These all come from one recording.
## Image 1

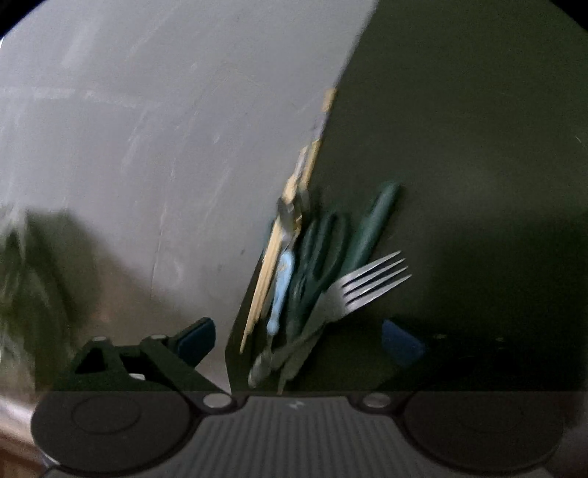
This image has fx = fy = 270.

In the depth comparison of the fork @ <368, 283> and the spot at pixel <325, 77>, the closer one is the fork @ <368, 283>.
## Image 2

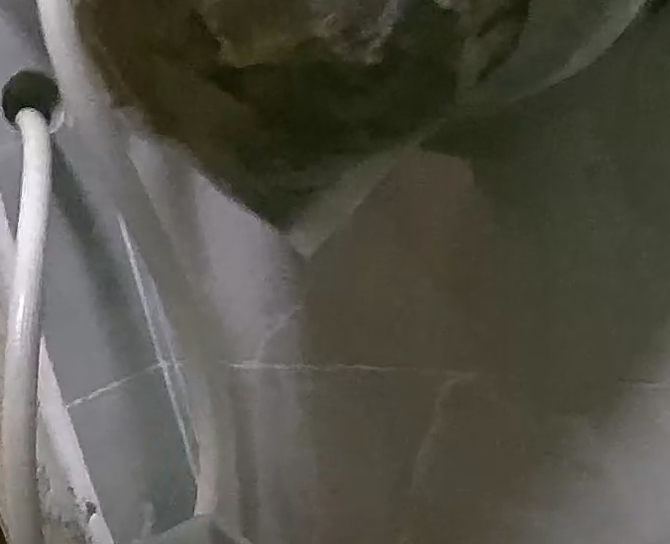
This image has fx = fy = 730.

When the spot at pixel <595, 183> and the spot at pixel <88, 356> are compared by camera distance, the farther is the spot at pixel <88, 356>.
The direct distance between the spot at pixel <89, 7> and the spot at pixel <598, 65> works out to 205 mm.
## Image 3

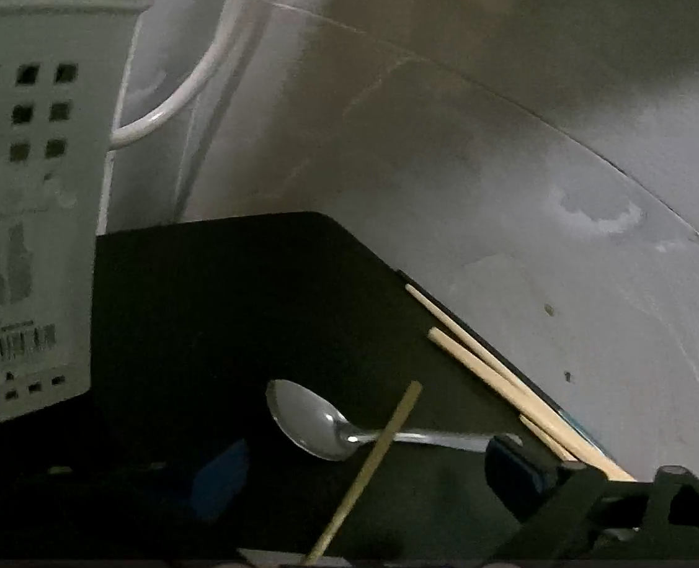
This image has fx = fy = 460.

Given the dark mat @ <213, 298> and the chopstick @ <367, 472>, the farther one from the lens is the dark mat.
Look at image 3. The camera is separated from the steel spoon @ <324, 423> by 198 mm.
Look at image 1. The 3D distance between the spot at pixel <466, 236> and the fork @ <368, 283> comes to 75 mm.
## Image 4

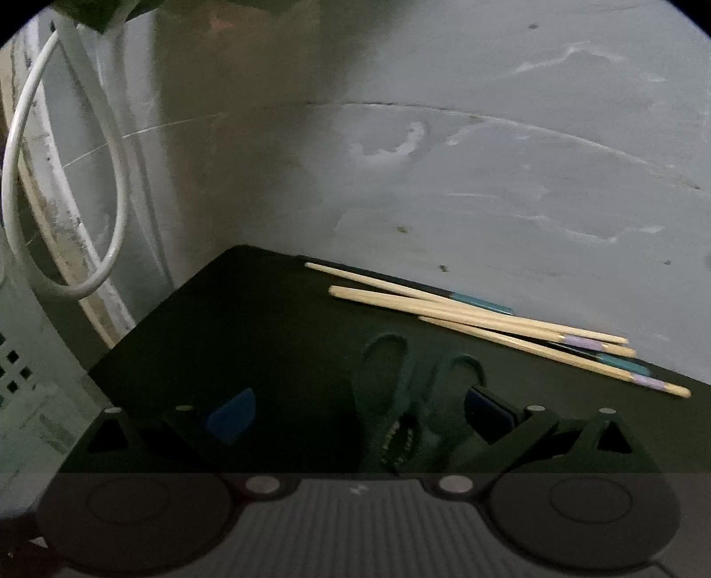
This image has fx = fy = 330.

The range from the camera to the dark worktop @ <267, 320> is 250 mm.
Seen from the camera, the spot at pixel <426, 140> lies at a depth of 208 mm.
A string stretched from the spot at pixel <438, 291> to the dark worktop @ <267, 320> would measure 141 mm.
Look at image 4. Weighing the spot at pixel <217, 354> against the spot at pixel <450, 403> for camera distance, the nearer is the spot at pixel <450, 403>.
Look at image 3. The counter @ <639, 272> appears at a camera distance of 220 mm.
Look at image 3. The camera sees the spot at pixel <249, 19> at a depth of 391 mm.
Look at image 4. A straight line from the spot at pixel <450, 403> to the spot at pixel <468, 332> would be 61 mm long.
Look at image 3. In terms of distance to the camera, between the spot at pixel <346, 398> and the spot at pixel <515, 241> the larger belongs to the spot at pixel <515, 241>.
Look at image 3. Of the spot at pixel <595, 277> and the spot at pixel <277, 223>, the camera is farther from the spot at pixel <277, 223>.
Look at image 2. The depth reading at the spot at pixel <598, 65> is 295 mm.
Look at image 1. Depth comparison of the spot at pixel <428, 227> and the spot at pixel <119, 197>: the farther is the spot at pixel <119, 197>.
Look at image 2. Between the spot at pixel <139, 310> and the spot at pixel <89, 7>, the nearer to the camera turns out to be the spot at pixel <89, 7>.
